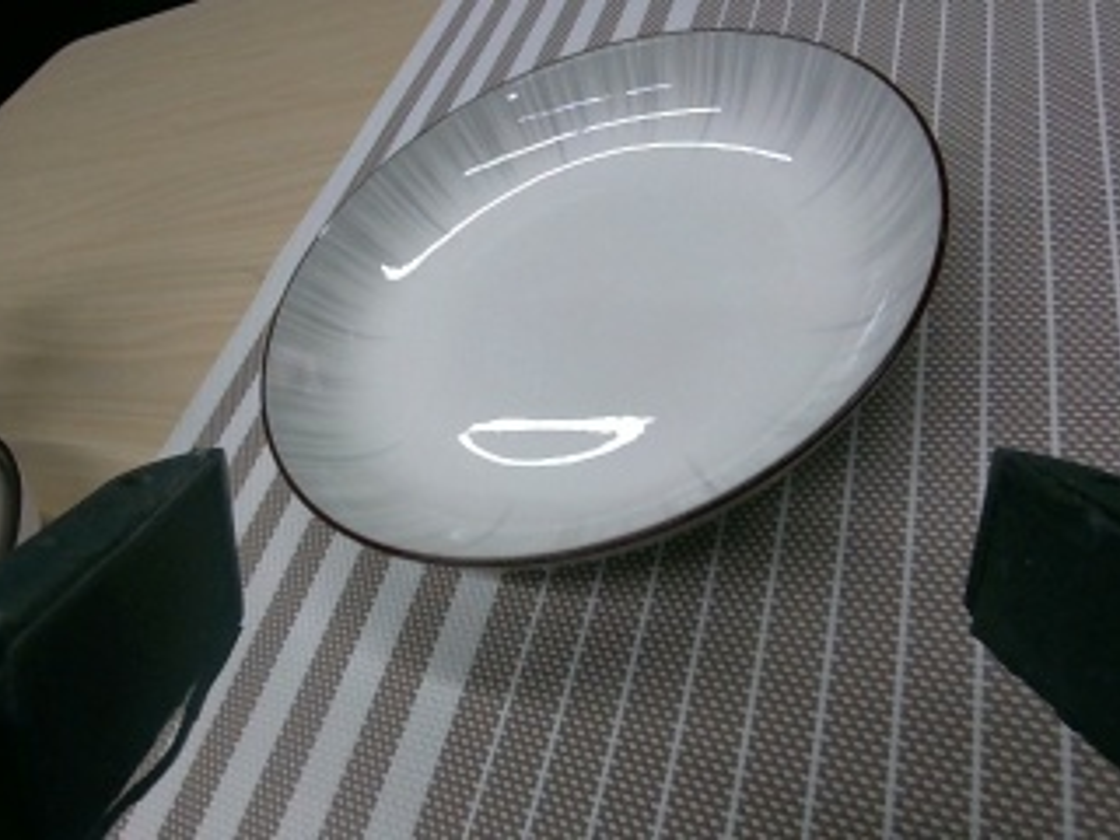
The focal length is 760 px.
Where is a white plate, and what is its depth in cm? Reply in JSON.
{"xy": [603, 299], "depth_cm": 22.8}
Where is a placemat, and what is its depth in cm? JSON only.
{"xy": [729, 684], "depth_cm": 15.3}
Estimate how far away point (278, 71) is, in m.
0.437
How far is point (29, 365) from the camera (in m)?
0.347
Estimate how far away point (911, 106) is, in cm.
17.8
